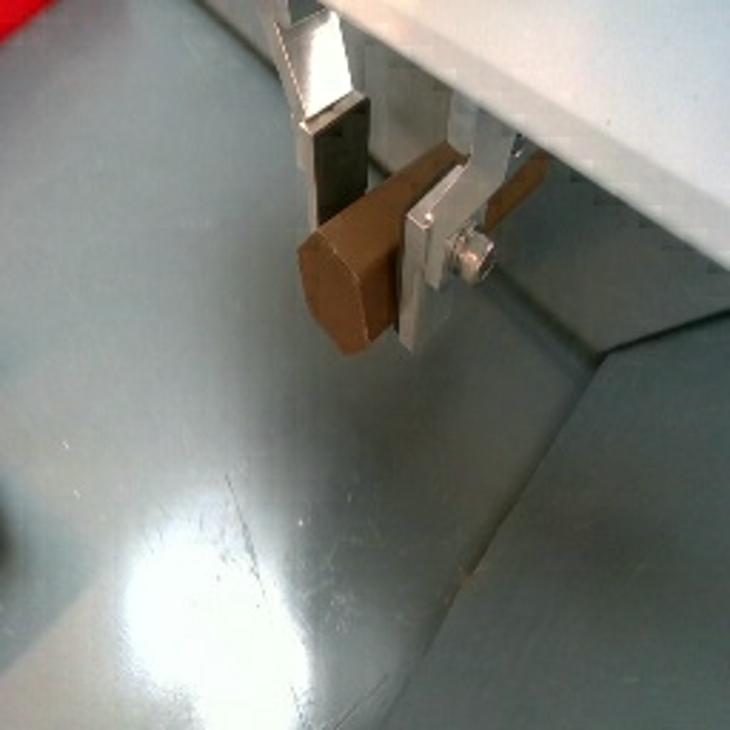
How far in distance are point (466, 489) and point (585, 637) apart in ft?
0.203

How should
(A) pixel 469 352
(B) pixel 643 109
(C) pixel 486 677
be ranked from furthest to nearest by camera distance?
1. (A) pixel 469 352
2. (C) pixel 486 677
3. (B) pixel 643 109

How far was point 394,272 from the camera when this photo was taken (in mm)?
130

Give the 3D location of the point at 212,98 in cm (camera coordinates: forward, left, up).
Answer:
(26.9, 8.8, 12.2)

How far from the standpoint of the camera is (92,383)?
0.592 ft

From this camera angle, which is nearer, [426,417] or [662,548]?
[662,548]

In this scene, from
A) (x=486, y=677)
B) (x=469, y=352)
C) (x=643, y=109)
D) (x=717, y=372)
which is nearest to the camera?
(x=643, y=109)

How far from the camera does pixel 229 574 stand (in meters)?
0.154

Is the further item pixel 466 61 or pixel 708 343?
pixel 708 343

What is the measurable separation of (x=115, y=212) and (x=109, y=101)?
0.074 m

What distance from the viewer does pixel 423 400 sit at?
0.190m

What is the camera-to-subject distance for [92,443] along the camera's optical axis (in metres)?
0.170

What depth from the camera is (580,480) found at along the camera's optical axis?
15.6 cm

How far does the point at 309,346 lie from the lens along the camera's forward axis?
197 millimetres

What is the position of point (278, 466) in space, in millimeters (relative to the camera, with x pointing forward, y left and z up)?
(172, 31, -29)

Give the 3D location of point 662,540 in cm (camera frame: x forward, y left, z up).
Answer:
(12.7, -8.8, -3.8)

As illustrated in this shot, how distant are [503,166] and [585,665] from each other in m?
0.097

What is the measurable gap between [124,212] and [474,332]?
7.05 inches

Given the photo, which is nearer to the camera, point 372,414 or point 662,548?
point 662,548

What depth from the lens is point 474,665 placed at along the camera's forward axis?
12.9cm

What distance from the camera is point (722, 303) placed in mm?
175

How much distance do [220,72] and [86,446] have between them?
198mm

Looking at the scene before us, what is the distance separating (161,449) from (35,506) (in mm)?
44
